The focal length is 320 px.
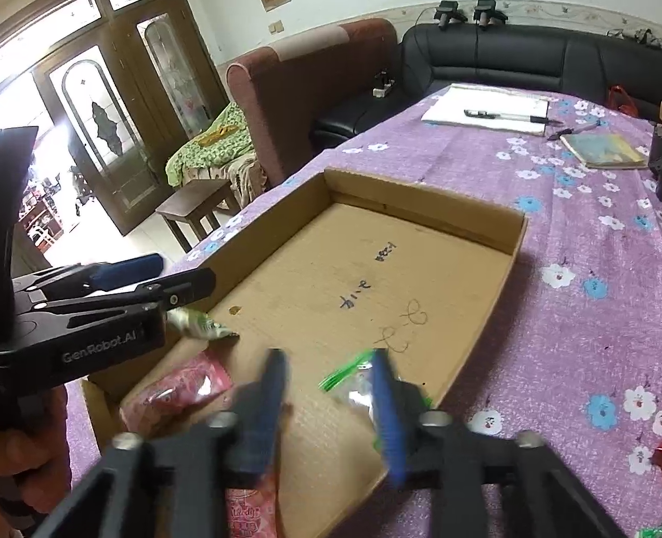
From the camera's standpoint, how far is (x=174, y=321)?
0.22 metres

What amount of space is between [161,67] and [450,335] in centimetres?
333.6

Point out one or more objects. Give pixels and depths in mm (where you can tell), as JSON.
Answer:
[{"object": "green-and-white snack packet", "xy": [198, 327], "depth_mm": 215}, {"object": "book", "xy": [600, 149]}, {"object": "shallow cardboard box", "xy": [425, 194], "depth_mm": 244}]

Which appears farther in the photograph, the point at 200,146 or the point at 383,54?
the point at 200,146

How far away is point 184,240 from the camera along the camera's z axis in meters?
1.47

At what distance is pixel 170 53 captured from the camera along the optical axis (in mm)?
2275

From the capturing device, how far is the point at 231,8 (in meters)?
2.01

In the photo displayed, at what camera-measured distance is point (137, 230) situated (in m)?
2.53

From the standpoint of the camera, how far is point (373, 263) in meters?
0.25

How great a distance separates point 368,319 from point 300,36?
1430 millimetres

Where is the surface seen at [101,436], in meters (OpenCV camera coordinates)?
(-0.153, 0.111, 0.150)

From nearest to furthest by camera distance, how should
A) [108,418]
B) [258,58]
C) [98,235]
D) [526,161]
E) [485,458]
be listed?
[485,458] < [108,418] < [526,161] < [258,58] < [98,235]

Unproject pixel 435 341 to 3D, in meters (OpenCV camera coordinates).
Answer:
(0.064, 0.044, 0.186)

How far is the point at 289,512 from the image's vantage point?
131 millimetres

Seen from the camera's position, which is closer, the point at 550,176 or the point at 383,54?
the point at 550,176

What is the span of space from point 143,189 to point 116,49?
144.2 cm

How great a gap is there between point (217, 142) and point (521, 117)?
7.047ft

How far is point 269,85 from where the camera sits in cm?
110.8
